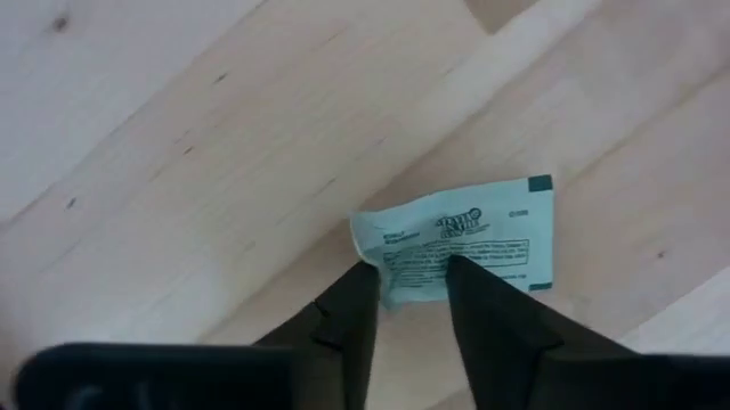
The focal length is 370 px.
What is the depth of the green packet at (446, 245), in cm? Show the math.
True size: about 5.5 cm
Opposite edges: (362, 258), (553, 230)
Apparent size = sqrt((553 - 362)^2 + (258 - 230)^2) = 193 px
Depth = focal length * true size / apparent size = 370 * 5.5 / 193 = 10.5 cm
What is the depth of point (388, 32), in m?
0.102
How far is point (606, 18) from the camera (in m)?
0.100
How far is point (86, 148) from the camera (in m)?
0.107
